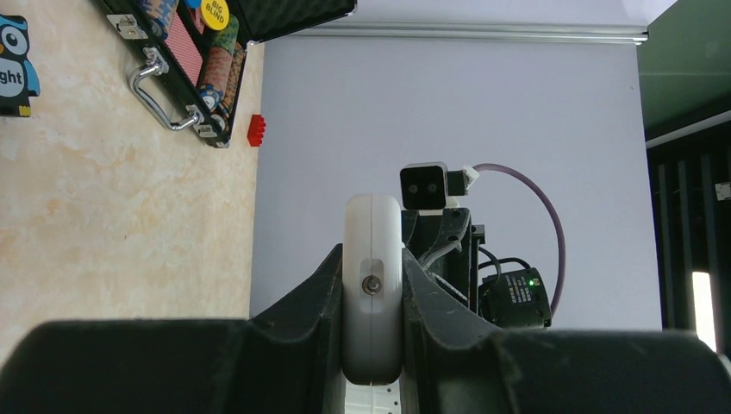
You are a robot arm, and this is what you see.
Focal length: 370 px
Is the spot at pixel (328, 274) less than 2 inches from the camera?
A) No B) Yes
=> A
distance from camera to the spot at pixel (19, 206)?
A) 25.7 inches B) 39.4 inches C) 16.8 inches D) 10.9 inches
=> D
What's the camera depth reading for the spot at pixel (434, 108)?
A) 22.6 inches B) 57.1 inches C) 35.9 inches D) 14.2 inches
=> C
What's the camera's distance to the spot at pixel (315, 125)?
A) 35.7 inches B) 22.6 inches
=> A
